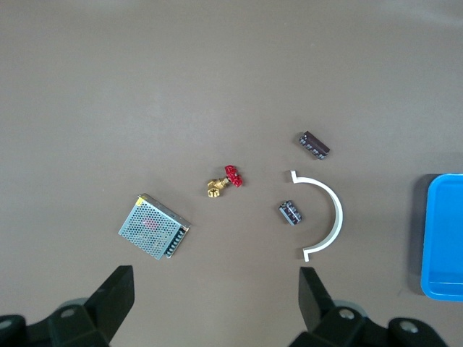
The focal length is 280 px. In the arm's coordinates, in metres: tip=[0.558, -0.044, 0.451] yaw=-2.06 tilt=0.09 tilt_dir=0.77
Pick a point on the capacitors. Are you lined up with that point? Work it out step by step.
Capacitors: at (291, 212)
Going straight down, the gripper lands at: (247, 192)
Error right in the picture ≈ 0.091 m
Error up in the picture ≈ -0.042 m
Picture right, in the arm's axes = (cos(yaw), sin(yaw)) = (cos(-2.06), sin(-2.06)) = (-0.470, -0.883)
Picture up, in the arm's axes = (-sin(yaw), cos(yaw)) = (0.883, -0.470)
Move = error right · picture right + error up · picture up = 0.091 · (-0.470, -0.883) + (-0.042) · (0.883, -0.470) = (-0.080, -0.061) m
Goal = tip + move = (0.558, -0.044) + (-0.080, -0.061) = (0.478, -0.105) m
Length of the move = √((-0.080)² + (-0.061)²) = 0.101 m
Lined up (within 0.02 m)? 0.101 ≥ 0.02, so no
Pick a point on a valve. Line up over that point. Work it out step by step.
Valve: at (226, 181)
Going straight down, the gripper lands at: (247, 192)
Error right in the picture ≈ -0.044 m
Error up in the picture ≈ 0.028 m
Picture right, in the arm's axes = (cos(yaw), sin(yaw)) = (cos(-2.06), sin(-2.06)) = (-0.470, -0.883)
Picture up, in the arm's axes = (-sin(yaw), cos(yaw)) = (0.883, -0.470)
Move = error right · picture right + error up · picture up = -0.044 · (-0.470, -0.883) + 0.028 · (0.883, -0.470) = (0.045, 0.026) m
Goal = tip + move = (0.558, -0.044) + (0.045, 0.026) = (0.603, -0.018) m
Length of the move = √(0.045² + 0.026²) = 0.052 m
Lined up before the move (within 0.02 m)? 0.052 ≥ 0.02, so no
